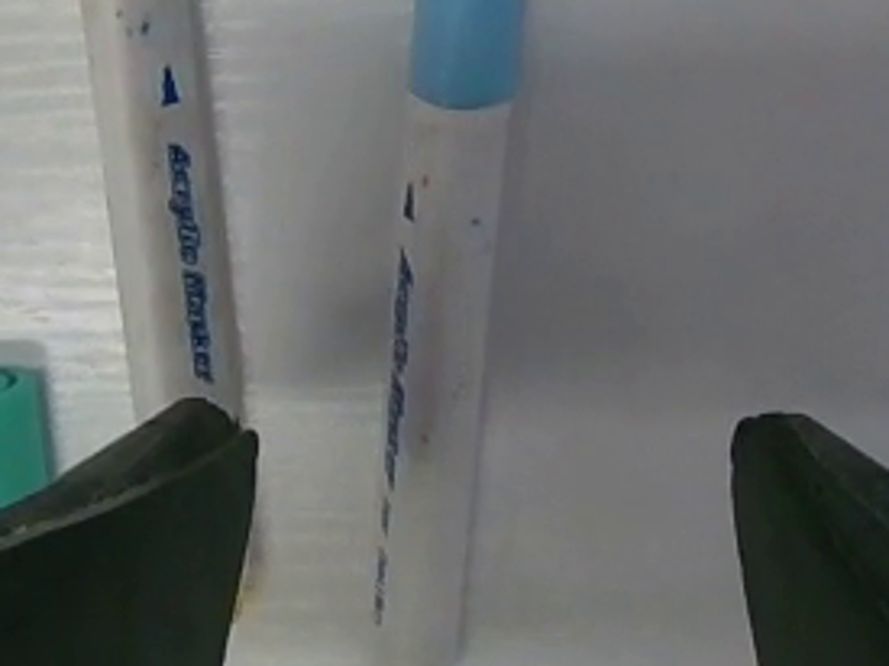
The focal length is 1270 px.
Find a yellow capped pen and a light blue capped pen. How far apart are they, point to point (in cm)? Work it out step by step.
Yellow capped pen: at (137, 50), depth ≈ 15.1 cm
Light blue capped pen: at (447, 311), depth ≈ 16.8 cm
Difference in the image plane ≈ 4.8 cm
Depth difference = 16.8 - 15.1 = 1.7 cm
Total distance = √(difference in the image plane² + depth difference²) = √(4.8² + 1.7²) = 5.1 cm
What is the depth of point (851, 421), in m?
0.178
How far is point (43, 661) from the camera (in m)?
0.083
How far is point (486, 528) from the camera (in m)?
0.184
